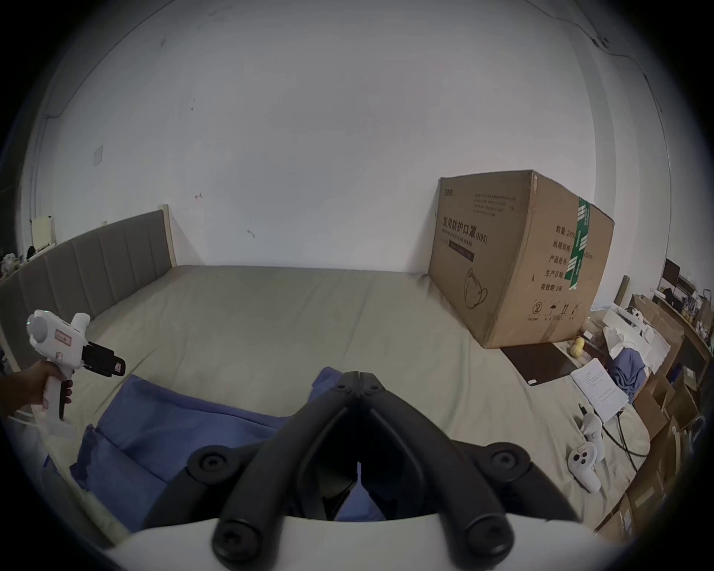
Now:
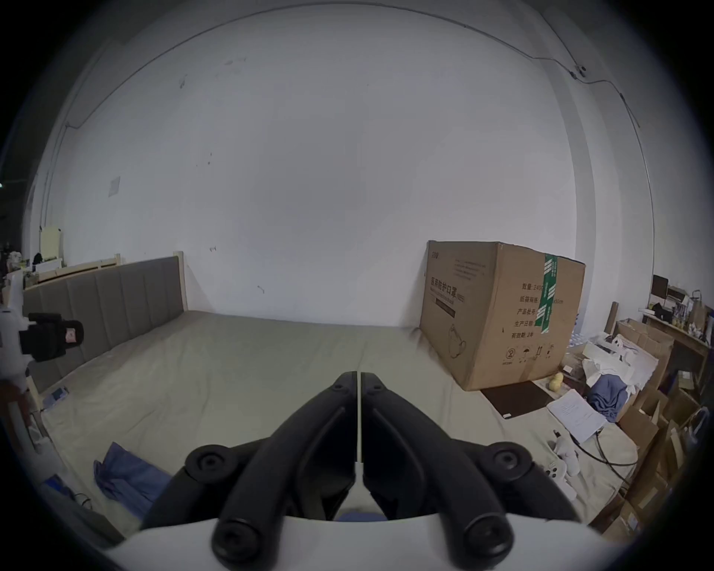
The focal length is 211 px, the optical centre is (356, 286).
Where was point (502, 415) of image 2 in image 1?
[527, 381]
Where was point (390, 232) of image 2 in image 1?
[397, 165]
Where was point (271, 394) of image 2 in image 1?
[253, 351]
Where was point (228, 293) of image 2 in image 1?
[217, 242]
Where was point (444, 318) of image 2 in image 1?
[460, 263]
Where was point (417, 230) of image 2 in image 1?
[427, 165]
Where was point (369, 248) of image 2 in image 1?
[373, 183]
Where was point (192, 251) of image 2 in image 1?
[178, 204]
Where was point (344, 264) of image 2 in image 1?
[343, 200]
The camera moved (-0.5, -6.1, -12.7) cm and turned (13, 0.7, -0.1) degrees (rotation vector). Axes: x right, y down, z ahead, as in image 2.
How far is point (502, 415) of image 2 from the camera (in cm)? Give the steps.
Same point in image 1: (527, 381)
Lens distortion: too large to triangulate
Depth ~ 45.6 cm
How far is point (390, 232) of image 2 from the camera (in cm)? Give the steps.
Same point in image 1: (397, 165)
Lens distortion: too large to triangulate
Depth ~ 109.7 cm
